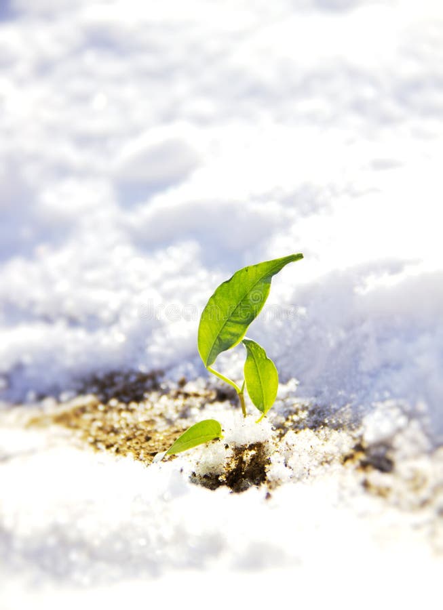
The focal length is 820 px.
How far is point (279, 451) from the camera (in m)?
0.414
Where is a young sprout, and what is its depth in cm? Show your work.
Pixel: (228, 335)
Opposite edges: (212, 438), (258, 263)
Size in the image = sqrt((258 - 212)^2 + (438 - 263)^2) = 181 px
Actual size ≈ 9.3 cm
Distance = focal length * actual size / size in the image = 820 * 9.3 / 181 = 42.1 cm
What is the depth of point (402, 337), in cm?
40.6
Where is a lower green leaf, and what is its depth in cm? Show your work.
Pixel: (260, 376)
Opposite edges: (250, 339), (267, 411)
Size in the image = sqrt((267 - 250)^2 + (411 - 339)^2) = 74 px
Actual size ≈ 3.9 cm
Distance = focal length * actual size / size in the image = 820 * 3.9 / 74 = 43.2 cm
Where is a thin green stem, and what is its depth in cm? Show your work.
Pixel: (234, 386)
Opposite edges: (211, 367), (245, 416)
Size in the image = sqrt((245 - 211)^2 + (416 - 367)^2) = 60 px
Actual size ≈ 3.2 cm
Distance = focal length * actual size / size in the image = 820 * 3.2 / 60 = 43.7 cm
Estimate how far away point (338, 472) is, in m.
0.379
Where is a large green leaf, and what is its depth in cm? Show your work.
Pixel: (236, 307)
Opposite edges: (199, 353), (292, 254)
Size in the image = sqrt((292 - 199)^2 + (353 - 254)^2) = 136 px
Actual size ≈ 6.9 cm
Distance = focal length * actual size / size in the image = 820 * 6.9 / 136 = 41.6 cm
